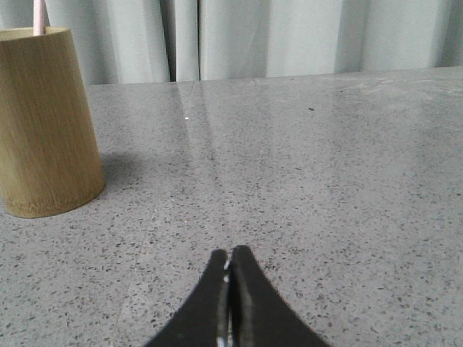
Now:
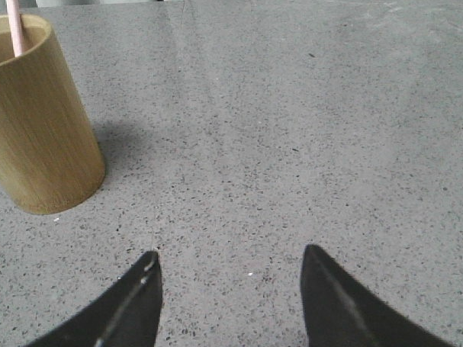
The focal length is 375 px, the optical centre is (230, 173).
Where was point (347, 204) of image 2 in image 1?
[355, 207]
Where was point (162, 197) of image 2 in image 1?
[160, 204]
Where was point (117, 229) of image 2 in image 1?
[109, 228]
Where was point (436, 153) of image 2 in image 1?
[444, 169]
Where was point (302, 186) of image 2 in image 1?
[306, 194]
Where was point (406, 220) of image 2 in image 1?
[421, 218]
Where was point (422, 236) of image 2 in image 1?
[441, 231]
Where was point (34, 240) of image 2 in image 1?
[19, 238]
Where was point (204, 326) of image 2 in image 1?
hidden
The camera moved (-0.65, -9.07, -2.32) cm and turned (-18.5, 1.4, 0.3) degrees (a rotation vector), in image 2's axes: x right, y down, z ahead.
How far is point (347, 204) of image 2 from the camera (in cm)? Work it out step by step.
Match in image 1: (355, 207)
Lens distortion: small
Without the rotation = (355, 207) rotated by (18.5, -1.4, -0.3) degrees = (348, 84)
Shift in y = 84 − 204 = -120 px
Pixels from centre = 84 − 173 = -89 px
Depth = (focal length × move down − pixels from centre × move ahead) / shift = (375 × (-9.07) − (-89) × (-2.32)) / (-120) = (-3401.25 − 206.48) / (-120) = -3607.73 / (-120) = 30.1 cm
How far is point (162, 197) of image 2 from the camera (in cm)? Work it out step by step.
Match in image 1: (160, 204)
Lens distortion: small
Without the rotation = (160, 204) rotated by (18.5, -1.4, -0.3) degrees = (148, 81)
Shift in y = 81 − 197 = -116 px
Pixels from centre = 81 − 173 = -92 px
Depth = (focal length × move down − pixels from centre × move ahead) / shift = (375 × (-9.07) − (-92) × (-2.32)) / (-116) = (-3401.25 − 213.44) / (-116) = -3614.69 / (-116) = 31.2 cm
